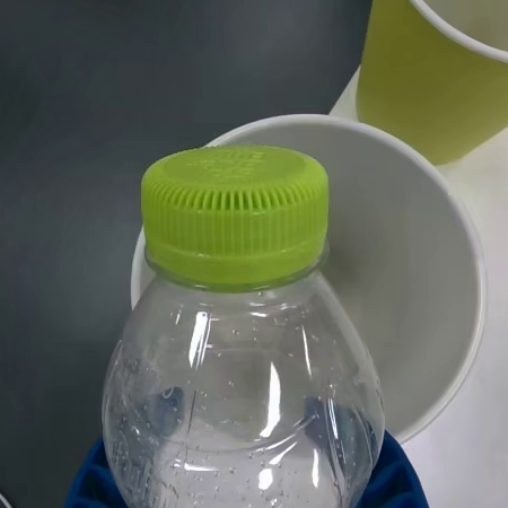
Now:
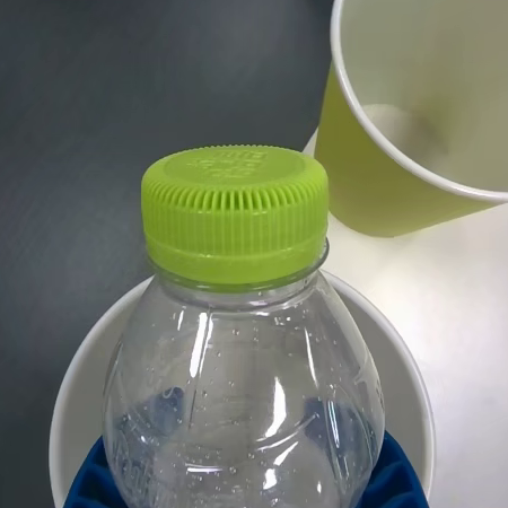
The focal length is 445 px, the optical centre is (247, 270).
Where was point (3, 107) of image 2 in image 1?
[52, 95]
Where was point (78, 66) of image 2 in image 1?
[122, 54]
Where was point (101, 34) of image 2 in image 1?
[143, 24]
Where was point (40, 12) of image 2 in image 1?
[86, 6]
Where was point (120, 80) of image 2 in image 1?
[161, 67]
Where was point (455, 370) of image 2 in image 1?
[501, 296]
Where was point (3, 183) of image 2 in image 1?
[52, 165]
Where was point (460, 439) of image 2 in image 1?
[507, 362]
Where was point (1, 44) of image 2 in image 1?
[51, 37]
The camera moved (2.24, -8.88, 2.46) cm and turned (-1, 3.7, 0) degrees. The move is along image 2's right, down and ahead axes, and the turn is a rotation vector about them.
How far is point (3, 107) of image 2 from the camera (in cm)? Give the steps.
In image 1: (52, 95)
Lens distortion: small
With the camera's turn undone = (52, 95) rotated by (1, -3.7, 0) degrees = (15, 80)
Parallax in y = 80 − 107 = -27 px
Pixels from centre = 80 − 270 = -190 px
Depth = (focal length × move down − pixels from centre × move ahead) / parallax = (445 × (-8.88) − (-190) × 2.46) / (-27) = (-3951.6 − (-467.4)) / (-27) = -3484.2 / (-27) = 129.0 cm
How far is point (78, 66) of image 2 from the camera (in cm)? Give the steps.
In image 1: (122, 54)
Lens distortion: small
With the camera's turn undone = (122, 54) rotated by (1, -3.7, 0) degrees = (89, 40)
Parallax in y = 40 − 66 = -26 px
Pixels from centre = 40 − 270 = -230 px
Depth = (focal length × move down − pixels from centre × move ahead) / parallax = (445 × (-8.88) − (-230) × 2.46) / (-26) = (-3951.6 − (-565.8)) / (-26) = -3385.8 / (-26) = 130.2 cm
